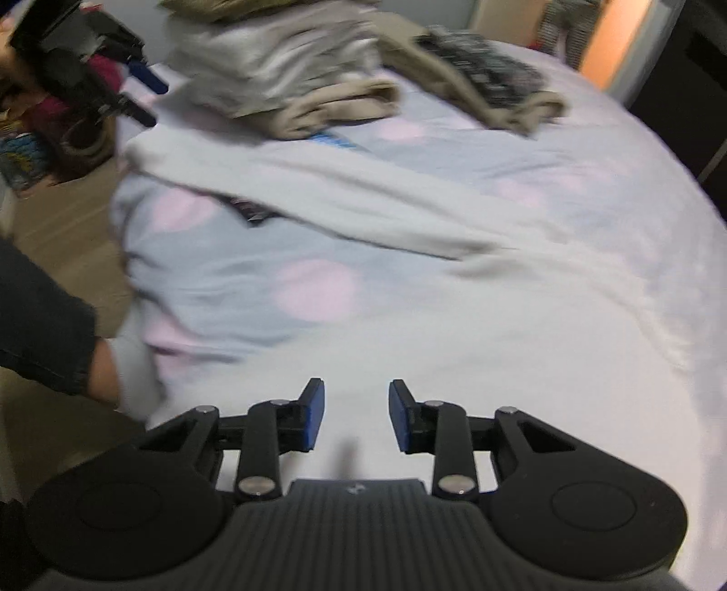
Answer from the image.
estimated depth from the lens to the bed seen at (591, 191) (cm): 44.3
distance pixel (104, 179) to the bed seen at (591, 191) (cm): 147.5
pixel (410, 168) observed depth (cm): 38.0
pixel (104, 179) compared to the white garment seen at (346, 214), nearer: white garment seen at (346, 214)
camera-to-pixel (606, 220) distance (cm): 41.2
